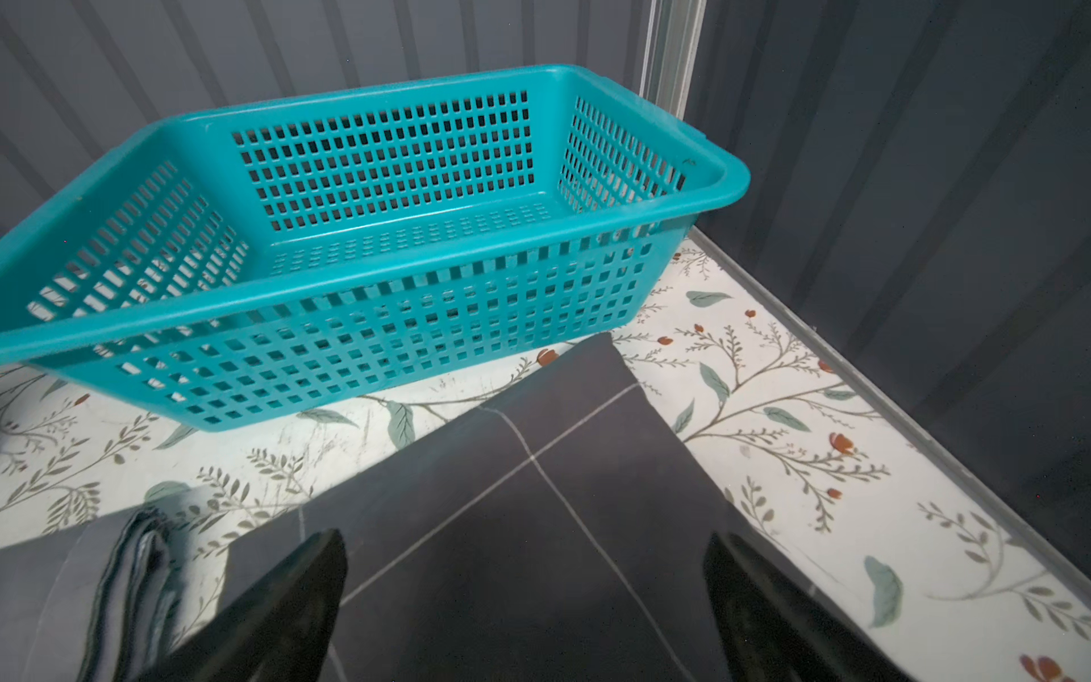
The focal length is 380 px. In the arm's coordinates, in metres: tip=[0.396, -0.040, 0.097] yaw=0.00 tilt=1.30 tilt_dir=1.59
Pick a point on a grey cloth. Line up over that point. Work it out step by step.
Grey cloth: at (85, 581)
Spot straight below the gripper: (544, 645)
Error right in the image ~ -0.178 m
Error up in the image ~ 0.012 m
Image right, in the arm's axes = (cos(yaw), sin(yaw)) = (cos(0.00), sin(0.00)) = (1.000, 0.000)
Image up, in the arm's axes = (-sin(yaw), cos(yaw)) = (0.000, 1.000)
Move = error right * image right + error up * image up = -0.178 * (1.000, 0.000) + 0.012 * (0.000, 1.000) = (-0.178, 0.012) m
Goal = tip + move = (0.396, -0.040) + (-0.178, 0.012) = (0.218, -0.028) m
Length of the move = sqrt((-0.178)**2 + 0.012**2) = 0.178 m
Already lined up (within 0.02 m)? 0.178 >= 0.02, so no
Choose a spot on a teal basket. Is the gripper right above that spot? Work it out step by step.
Teal basket: at (297, 254)
Spot straight below the gripper: (544, 645)
Error right in the image ~ -0.225 m
Error up in the image ~ 0.269 m
Image right, in the arm's axes = (cos(yaw), sin(yaw)) = (cos(0.00), sin(0.00)) = (1.000, 0.000)
Image up, in the arm's axes = (-sin(yaw), cos(yaw)) = (0.000, 1.000)
Move = error right * image right + error up * image up = -0.225 * (1.000, 0.000) + 0.269 * (0.000, 1.000) = (-0.225, 0.269) m
Goal = tip + move = (0.396, -0.040) + (-0.225, 0.269) = (0.171, 0.229) m
Length of the move = sqrt((-0.225)**2 + 0.269**2) = 0.351 m
Lined up (within 0.02 m)? 0.351 >= 0.02, so no
